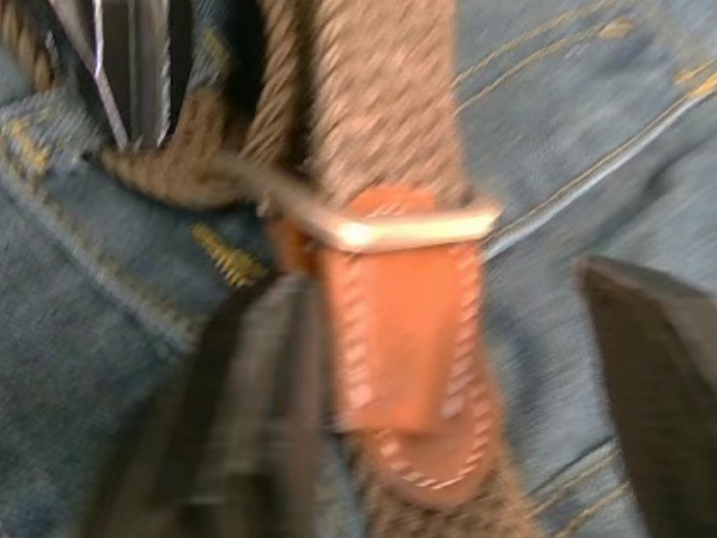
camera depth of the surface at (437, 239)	4.0 in
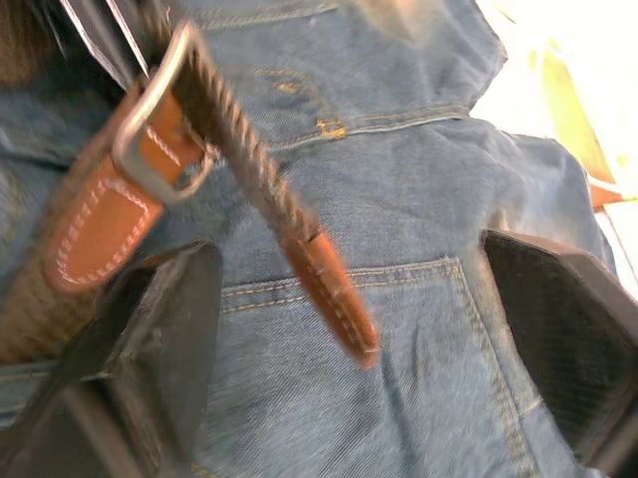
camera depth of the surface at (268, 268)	6.3 in
